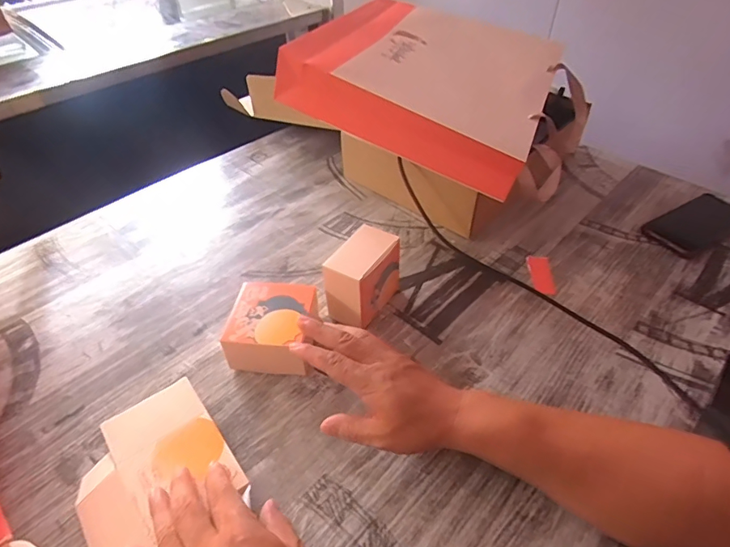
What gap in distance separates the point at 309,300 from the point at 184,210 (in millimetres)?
338

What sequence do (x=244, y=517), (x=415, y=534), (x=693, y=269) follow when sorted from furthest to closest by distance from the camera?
(x=693, y=269) → (x=415, y=534) → (x=244, y=517)

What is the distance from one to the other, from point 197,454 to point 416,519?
0.656ft

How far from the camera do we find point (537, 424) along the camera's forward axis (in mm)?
371

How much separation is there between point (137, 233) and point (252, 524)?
1.653 feet

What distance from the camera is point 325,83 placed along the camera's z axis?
572 millimetres

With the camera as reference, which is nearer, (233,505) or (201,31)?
(233,505)

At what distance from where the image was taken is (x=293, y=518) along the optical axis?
38.8 centimetres

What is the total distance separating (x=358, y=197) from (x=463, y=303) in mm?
266

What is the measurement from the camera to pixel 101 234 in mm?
673

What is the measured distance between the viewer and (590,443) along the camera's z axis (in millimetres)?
359

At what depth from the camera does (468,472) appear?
0.416 meters

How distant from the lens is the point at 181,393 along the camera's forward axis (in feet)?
1.475

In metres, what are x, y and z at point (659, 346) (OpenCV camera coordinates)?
(0.336, 0.084, 0.514)

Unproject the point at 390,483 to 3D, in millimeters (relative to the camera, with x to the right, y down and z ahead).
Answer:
(23, 191, 410)

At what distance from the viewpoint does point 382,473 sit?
16.40 inches

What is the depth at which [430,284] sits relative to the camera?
587 millimetres

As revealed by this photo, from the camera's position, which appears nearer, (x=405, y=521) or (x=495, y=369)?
(x=405, y=521)

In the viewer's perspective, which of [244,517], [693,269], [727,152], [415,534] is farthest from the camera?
[727,152]

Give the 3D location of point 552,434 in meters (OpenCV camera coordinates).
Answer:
(0.151, 0.130, 0.363)

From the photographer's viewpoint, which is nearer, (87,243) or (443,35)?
(87,243)

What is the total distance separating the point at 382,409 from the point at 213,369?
21.1cm

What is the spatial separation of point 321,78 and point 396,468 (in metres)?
0.464
